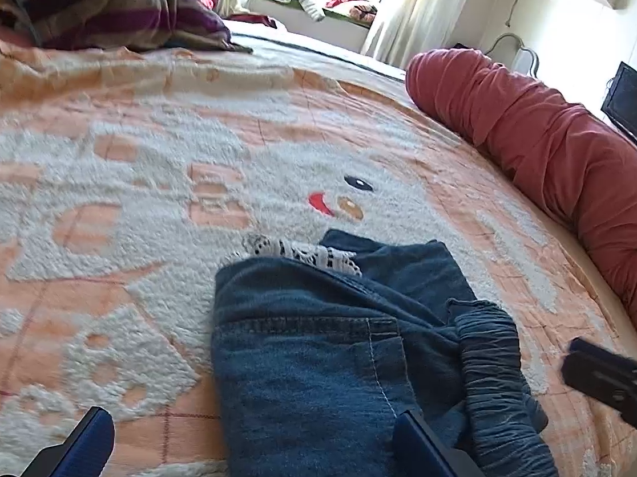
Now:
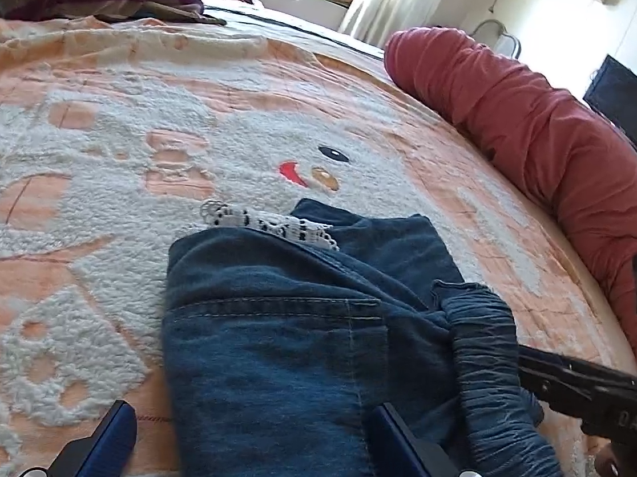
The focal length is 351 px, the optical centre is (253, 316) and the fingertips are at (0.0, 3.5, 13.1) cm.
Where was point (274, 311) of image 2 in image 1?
[307, 328]
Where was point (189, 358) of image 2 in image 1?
[236, 365]
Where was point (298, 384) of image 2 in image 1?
[327, 384]
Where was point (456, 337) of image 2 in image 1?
[465, 349]
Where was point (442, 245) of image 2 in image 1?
[456, 268]
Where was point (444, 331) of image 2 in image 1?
[454, 344]
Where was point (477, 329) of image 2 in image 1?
[483, 342]
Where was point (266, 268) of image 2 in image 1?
[299, 291]
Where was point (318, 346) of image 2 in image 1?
[344, 356]
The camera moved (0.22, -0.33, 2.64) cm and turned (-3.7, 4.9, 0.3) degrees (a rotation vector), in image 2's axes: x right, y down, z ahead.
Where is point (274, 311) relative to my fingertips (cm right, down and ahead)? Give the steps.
Match in image 1: (307, 328)
Lens distortion: small
Corrected for the turn = (307, 328) rotated by (3.7, -4.9, -0.3) degrees = (277, 305)
Disparity in y = 305 - 311 = -6 px, too small to triangulate
Depth by eye: about 12.4 cm
Right of the camera = (x - centre x) * depth / focal length = (274 - 253) * 12.4 / 351 = 0.7 cm
Down from the camera = (y - centre y) * depth / focal length = (311 - 316) * 12.4 / 351 = -0.2 cm
From the fingertips = (right, down, depth) - fingertips = (0.7, -0.2, 12.4) - (0.0, 3.5, 13.1) = (0.7, -3.7, -0.7) cm
Between the fingers? no
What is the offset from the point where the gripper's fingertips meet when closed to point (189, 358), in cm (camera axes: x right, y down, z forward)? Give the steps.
Match in image 1: (236, 365)
Lens distortion: small
Corrected for the turn = (236, 365) rotated by (3.7, -4.9, -0.3) degrees = (206, 343)
Disparity in x = 206 - 189 = 17 px
Pixels from centre = 206 - 253 = -47 px
Depth = (focal length * move right - pixels from centre * move ahead) / disparity = (351 * 0.22 - (-47) * 2.64) / 17 = (77.22 - (-124.08)) / 17 = 201.3 / 17 = 11.8 cm
Right of the camera = (x - centre x) * depth / focal length = (189 - 253) * 11.8 / 351 = -2.2 cm
Down from the camera = (y - centre y) * depth / focal length = (358 - 316) * 11.8 / 351 = 1.4 cm
From the fingertips = (right, down, depth) - fingertips = (-2.2, 1.4, 11.8) - (0.0, 3.5, 13.1) = (-2.2, -2.1, -1.3) cm
Between the fingers? no
